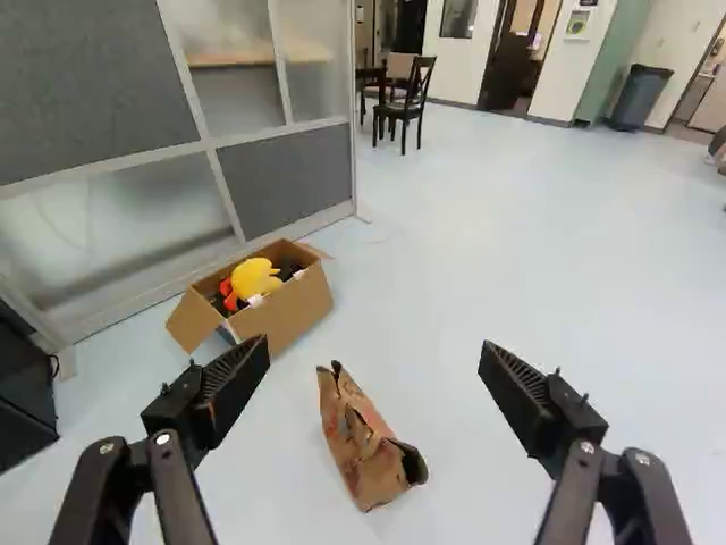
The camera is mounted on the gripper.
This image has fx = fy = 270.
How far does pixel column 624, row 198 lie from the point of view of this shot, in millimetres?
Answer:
Pixel column 624, row 198 sits about 2378 mm away.
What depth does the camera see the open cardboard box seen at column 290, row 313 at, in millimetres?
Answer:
The camera is 1110 mm from the open cardboard box seen at column 290, row 313.
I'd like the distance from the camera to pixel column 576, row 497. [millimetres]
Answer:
Roughly 86 mm from the viewpoint.
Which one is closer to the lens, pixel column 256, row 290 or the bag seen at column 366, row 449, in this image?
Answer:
Pretty sure it's the bag seen at column 366, row 449.
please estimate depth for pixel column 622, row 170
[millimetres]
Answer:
Around 2912 mm.
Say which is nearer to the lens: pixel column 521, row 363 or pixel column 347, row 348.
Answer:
Pixel column 521, row 363 is nearer.
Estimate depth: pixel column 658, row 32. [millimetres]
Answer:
3626 mm from the camera.
